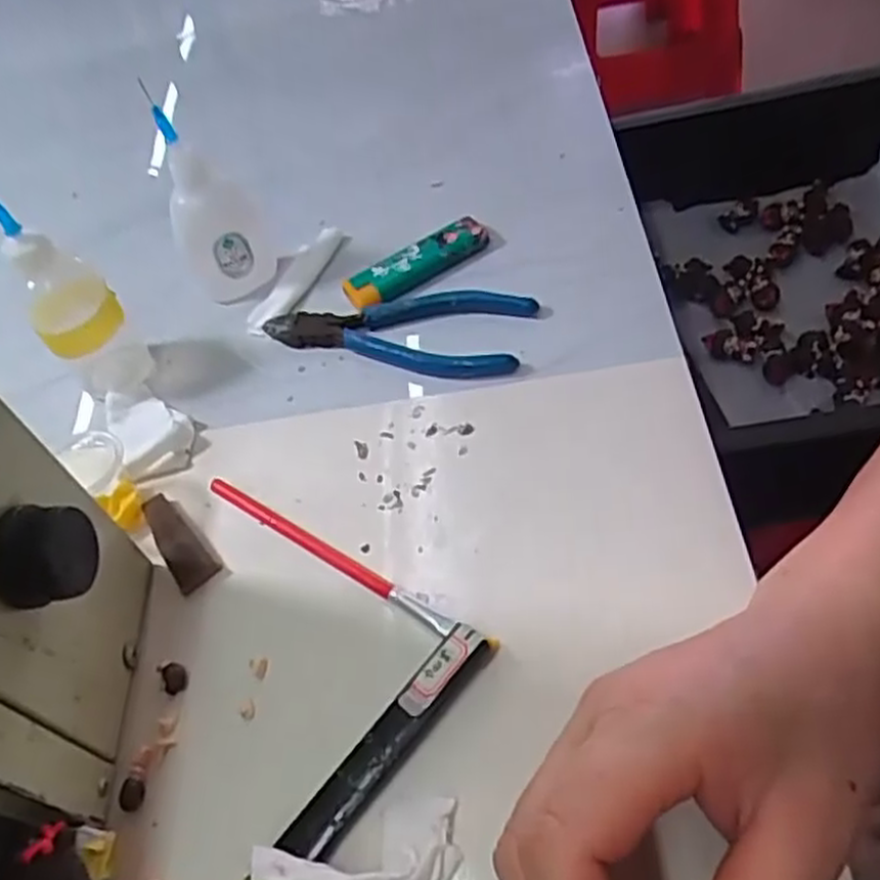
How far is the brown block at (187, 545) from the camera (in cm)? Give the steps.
Edge pixels: (149, 498), (205, 583)
Real size across the line of sight ≈ 4.2 cm
Size in the image = √((205 - 149)² + (583 - 498)²) = 102 px
Focal length ≈ 800 px
Depth = focal length · real size / size in the image = 800 · 4.2 / 102 = 32.9 cm
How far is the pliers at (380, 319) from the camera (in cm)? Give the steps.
Edge pixels: (275, 317), (535, 317)
Real size across the line of sight ≈ 12.5 cm
Size in the image = 535 - 275 = 260 px
Depth = focal length · real size / size in the image = 800 · 12.5 / 260 = 38.5 cm
